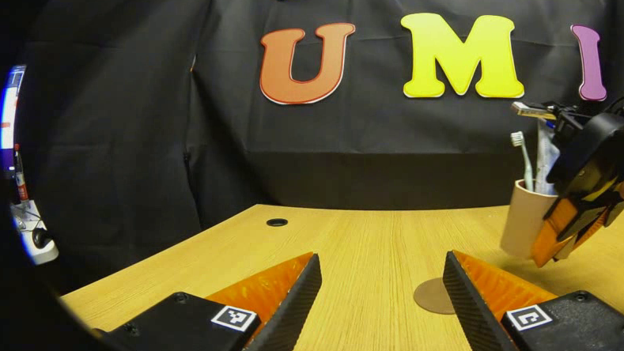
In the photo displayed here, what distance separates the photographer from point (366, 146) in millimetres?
640

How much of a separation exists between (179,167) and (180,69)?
1.098 ft

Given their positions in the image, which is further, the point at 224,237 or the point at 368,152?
the point at 368,152

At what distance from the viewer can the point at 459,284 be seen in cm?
10.3

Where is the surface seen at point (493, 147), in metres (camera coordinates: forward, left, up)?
(0.527, -0.465, 0.077)

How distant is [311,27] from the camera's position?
0.651 meters

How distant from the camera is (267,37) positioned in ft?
2.262

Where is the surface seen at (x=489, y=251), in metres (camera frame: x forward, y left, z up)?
(0.345, -0.295, -0.164)

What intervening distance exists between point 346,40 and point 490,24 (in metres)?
0.433

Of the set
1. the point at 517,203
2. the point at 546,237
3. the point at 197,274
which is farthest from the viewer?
the point at 197,274

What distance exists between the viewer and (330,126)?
0.662m

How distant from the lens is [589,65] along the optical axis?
33.0 centimetres

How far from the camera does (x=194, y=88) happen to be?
0.714 meters

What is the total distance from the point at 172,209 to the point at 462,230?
0.779 meters

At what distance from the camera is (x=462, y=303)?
9.4cm

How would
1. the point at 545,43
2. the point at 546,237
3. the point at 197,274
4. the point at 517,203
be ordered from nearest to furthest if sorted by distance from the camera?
the point at 546,237 → the point at 517,203 → the point at 197,274 → the point at 545,43

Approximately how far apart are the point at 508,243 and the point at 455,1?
0.746 metres

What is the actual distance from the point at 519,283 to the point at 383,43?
701mm

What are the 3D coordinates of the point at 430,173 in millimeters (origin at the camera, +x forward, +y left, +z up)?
(601, -304, 2)

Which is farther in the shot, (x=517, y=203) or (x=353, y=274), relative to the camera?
(x=353, y=274)

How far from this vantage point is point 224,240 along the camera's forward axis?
492mm

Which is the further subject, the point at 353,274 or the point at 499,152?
the point at 499,152

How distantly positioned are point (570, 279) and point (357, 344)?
1.023 ft
